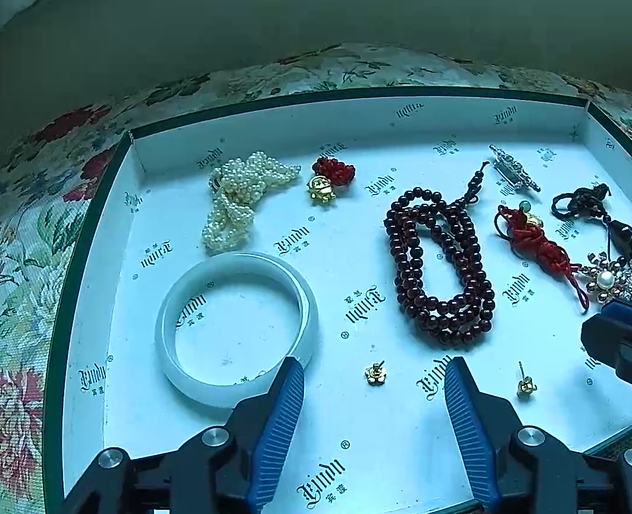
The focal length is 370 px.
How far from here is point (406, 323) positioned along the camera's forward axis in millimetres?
145

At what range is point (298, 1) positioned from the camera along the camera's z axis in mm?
340

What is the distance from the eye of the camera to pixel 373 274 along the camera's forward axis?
0.161 metres

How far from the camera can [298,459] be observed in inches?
4.55

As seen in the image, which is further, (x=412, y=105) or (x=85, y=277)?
(x=412, y=105)

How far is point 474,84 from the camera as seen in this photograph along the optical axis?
11.67 inches

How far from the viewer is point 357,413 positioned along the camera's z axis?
0.408 feet

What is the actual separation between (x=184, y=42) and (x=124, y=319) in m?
0.340

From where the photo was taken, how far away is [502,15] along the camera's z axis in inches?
13.89

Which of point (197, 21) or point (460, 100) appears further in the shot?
point (197, 21)

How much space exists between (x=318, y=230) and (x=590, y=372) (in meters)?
0.145

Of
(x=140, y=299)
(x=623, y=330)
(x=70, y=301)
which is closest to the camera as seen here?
(x=623, y=330)

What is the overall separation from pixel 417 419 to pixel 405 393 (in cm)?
1.1

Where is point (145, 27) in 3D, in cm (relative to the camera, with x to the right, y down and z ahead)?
(-20.8, -26.3, 33.0)

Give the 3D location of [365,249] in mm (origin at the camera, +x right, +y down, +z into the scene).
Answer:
(23, -3, 170)

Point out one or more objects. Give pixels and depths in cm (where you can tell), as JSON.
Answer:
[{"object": "shallow white tray", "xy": [89, 380], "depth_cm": 12.7}, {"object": "red knot charm", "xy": [538, 243], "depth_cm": 15.5}, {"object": "small gold flower earring", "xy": [375, 373], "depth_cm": 13.1}, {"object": "white bangle", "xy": [236, 329]}]

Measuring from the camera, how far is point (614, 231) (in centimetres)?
15.9

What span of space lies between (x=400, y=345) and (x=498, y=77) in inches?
13.46
